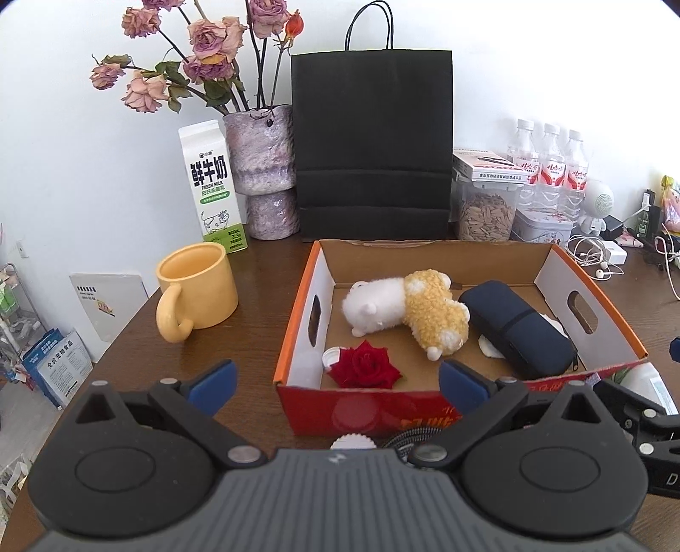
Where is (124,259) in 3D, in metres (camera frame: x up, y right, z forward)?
(0.074, -0.643, 0.799)

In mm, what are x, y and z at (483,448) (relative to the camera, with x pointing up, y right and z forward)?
(-36, 31, 57)

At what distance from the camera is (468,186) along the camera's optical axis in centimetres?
46.4

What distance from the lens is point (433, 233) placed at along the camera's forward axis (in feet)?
1.698

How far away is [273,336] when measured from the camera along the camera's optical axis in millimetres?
357

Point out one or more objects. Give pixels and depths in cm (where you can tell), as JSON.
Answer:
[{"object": "navy zip case", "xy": [518, 329], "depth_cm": 27.8}, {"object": "yellow mug", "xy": [195, 289], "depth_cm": 34.0}, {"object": "open cardboard box", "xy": [425, 251], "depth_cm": 38.7}, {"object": "small white bottle", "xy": [331, 358]}]

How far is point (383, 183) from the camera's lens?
490 millimetres

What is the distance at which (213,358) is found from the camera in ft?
1.077

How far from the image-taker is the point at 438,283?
324mm

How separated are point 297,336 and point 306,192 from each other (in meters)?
0.327

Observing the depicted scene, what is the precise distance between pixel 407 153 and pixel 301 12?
1.145 ft

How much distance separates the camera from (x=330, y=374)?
280 mm

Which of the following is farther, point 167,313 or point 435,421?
point 167,313

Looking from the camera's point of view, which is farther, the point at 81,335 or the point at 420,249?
the point at 81,335

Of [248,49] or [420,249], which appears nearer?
[420,249]

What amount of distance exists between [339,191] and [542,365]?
1.303 ft

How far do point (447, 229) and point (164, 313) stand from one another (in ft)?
1.453

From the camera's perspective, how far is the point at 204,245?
0.401 metres
